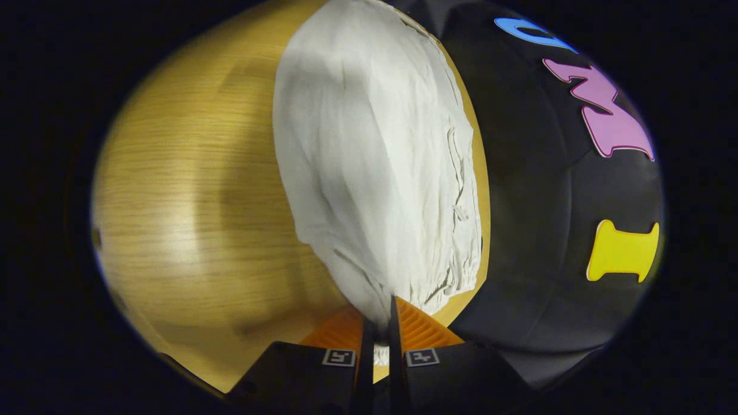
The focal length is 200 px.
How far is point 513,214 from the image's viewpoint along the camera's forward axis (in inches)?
16.16

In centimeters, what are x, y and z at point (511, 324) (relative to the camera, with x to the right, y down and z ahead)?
(43.2, 39.6, 35.1)

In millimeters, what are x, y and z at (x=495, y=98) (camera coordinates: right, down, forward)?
(379, -384, 394)

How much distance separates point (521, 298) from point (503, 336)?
0.582 ft

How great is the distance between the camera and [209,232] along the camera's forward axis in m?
0.069

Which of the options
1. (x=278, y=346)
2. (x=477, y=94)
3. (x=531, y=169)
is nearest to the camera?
(x=278, y=346)

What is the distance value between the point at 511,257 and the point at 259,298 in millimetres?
569

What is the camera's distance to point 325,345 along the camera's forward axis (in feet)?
0.218

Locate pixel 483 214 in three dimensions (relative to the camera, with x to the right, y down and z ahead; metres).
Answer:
(0.271, 0.016, 0.400)

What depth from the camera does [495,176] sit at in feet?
1.483

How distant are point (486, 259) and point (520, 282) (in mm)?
138

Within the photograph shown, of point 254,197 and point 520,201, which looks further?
point 520,201

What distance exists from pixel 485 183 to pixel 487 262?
0.259 m

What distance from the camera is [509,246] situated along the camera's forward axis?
417 millimetres

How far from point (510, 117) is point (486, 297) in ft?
2.021

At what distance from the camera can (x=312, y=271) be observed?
0.356ft

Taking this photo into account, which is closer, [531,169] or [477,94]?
[531,169]

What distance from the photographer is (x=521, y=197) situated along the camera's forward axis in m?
0.389

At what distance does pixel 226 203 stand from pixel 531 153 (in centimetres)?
58.4

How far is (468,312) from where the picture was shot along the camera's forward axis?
0.490 metres

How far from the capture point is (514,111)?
0.359m

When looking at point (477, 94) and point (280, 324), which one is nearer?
point (280, 324)

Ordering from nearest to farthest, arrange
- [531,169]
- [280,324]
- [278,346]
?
[278,346] < [280,324] < [531,169]
